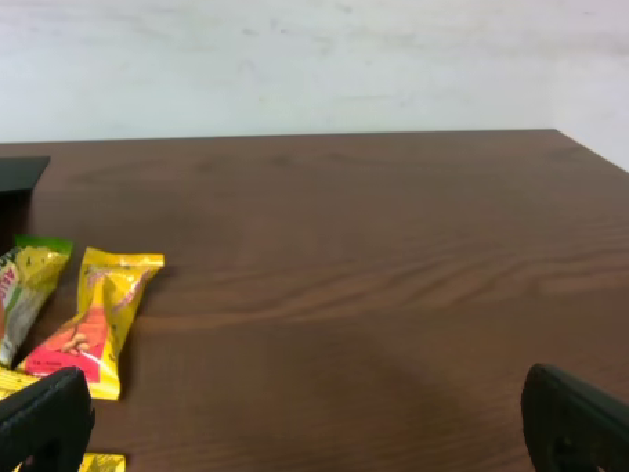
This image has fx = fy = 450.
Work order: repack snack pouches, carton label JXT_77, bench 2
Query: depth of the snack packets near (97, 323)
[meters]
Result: 0.275 m.
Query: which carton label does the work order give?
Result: The work order gives carton label JXT_77.
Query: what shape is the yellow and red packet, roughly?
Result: roughly rectangular, pillow-like
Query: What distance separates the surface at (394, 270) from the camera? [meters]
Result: 0.393 m.
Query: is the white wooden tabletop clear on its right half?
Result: The tabletop is dark brown, not white, and its right half is clear apart from the gripper finger.
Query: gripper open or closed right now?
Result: open
